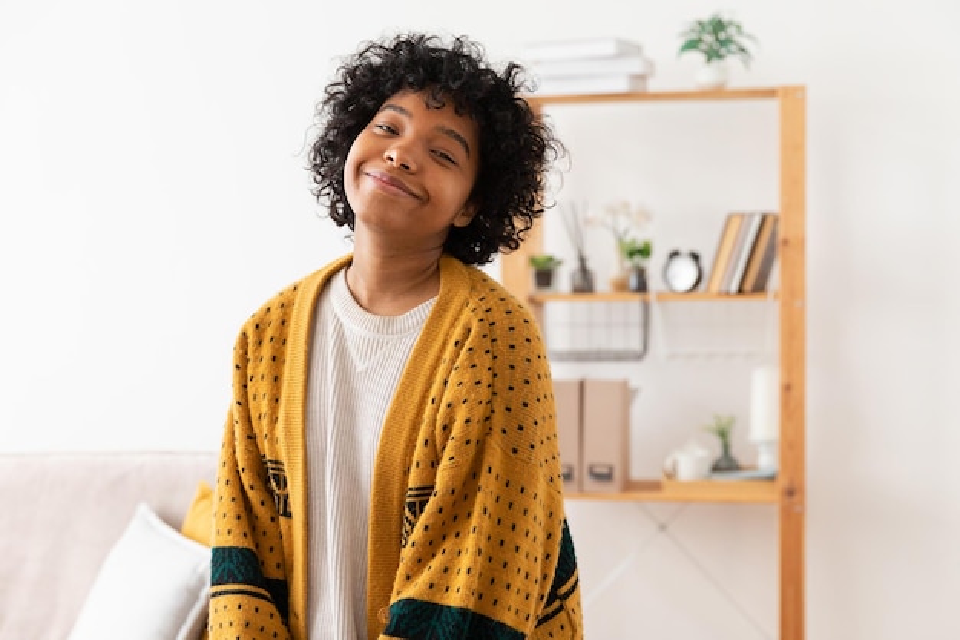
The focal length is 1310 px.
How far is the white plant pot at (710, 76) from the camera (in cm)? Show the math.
Edges: (695, 75), (729, 75)
Physical size ≈ 8.1 cm
Apparent size = 729 − 695 = 34 px
Depth = focal length × physical size / apparent size = 1310 × 8.1 / 34 = 312.1 cm
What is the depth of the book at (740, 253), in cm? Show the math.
Edges: (756, 212), (727, 293)
Physical size ≈ 20.4 cm
Apparent size = √((756 − 727)² + (293 − 212)²) = 86 px
Depth = focal length × physical size / apparent size = 1310 × 20.4 / 86 = 310.7 cm
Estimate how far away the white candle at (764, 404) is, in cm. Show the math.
Edges: (764, 365), (764, 441)
Physical size ≈ 18.2 cm
Apparent size = 441 − 365 = 76 px
Depth = focal length × physical size / apparent size = 1310 × 18.2 / 76 = 313.7 cm
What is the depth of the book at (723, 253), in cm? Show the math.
Edges: (736, 212), (713, 294)
Physical size ≈ 20.4 cm
Apparent size = √((736 − 713)² + (294 − 212)²) = 85 px
Depth = focal length × physical size / apparent size = 1310 × 20.4 / 85 = 314.4 cm
